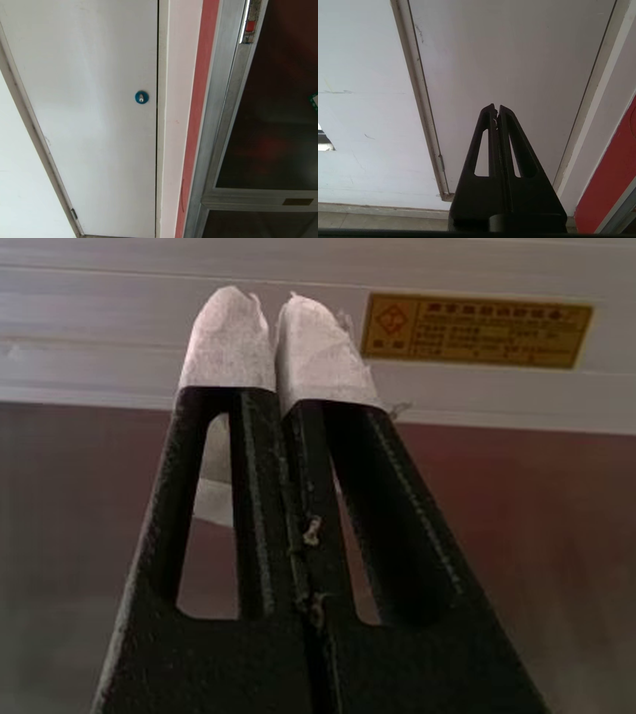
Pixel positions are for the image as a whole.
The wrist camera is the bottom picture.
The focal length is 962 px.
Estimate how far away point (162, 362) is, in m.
0.425
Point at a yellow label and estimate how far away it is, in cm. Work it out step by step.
Pixel: (475, 333)
Opposite edges: (360, 324), (586, 337)
Size in the image = sqrt((586 - 360)^2 + (337 - 324)^2) = 226 px
True size ≈ 9.4 cm
Distance = focal length * true size / size in the image = 962 * 9.4 / 226 = 40.0 cm
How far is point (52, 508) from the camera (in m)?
0.493
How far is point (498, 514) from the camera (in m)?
0.470
